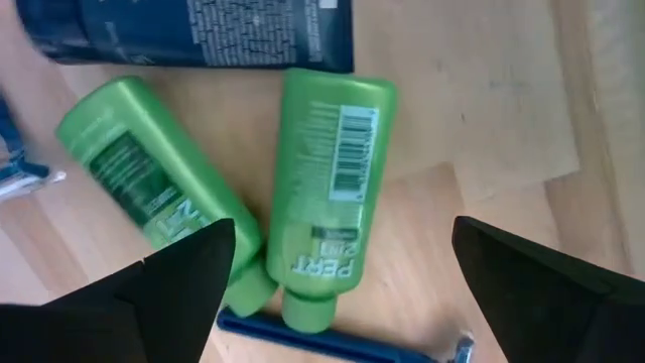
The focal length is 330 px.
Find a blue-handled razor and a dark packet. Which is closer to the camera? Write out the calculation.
Blue-handled razor: pixel (333, 338), depth ~ 15.1 cm
Dark packet: pixel (202, 29), depth ~ 10.4 cm
Compare the depths: 10.4 < 15.1
Closer: dark packet
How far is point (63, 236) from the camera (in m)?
0.155
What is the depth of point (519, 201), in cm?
12.9
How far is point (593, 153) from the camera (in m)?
0.121
